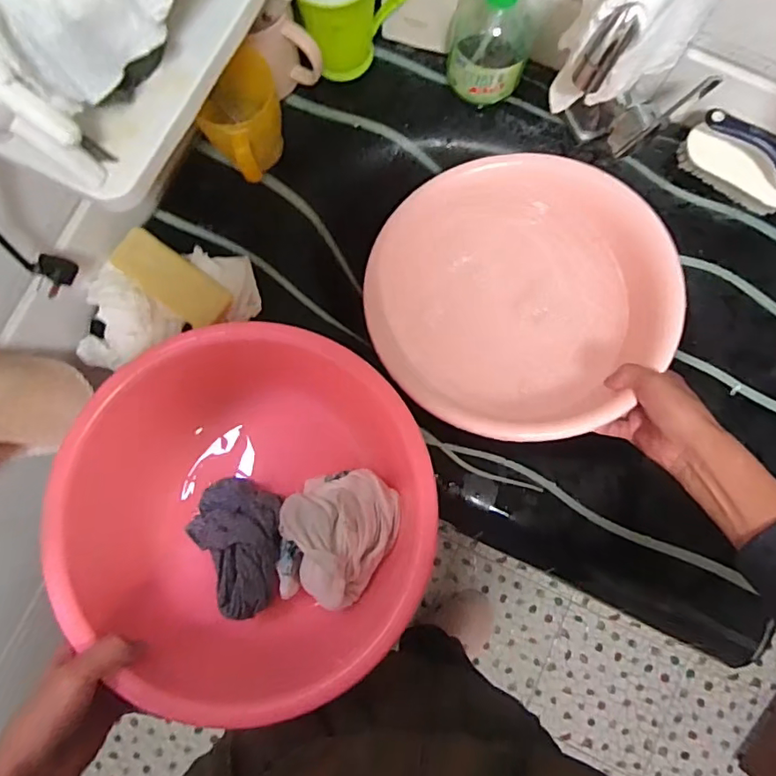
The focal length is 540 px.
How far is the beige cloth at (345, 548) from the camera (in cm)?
47.5
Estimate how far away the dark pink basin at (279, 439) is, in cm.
47.9
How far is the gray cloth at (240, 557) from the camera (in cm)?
49.1
